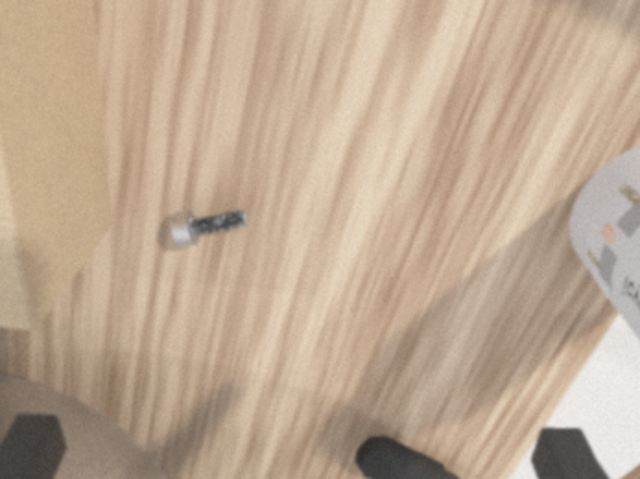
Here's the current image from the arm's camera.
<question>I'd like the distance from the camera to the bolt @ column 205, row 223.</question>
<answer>about 19 cm</answer>
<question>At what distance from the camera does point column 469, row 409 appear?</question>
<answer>about 23 cm</answer>
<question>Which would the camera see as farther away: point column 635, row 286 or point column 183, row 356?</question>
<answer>point column 183, row 356</answer>
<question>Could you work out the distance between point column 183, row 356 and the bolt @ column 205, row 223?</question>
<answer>about 6 cm</answer>
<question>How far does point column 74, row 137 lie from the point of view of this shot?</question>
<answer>about 16 cm</answer>
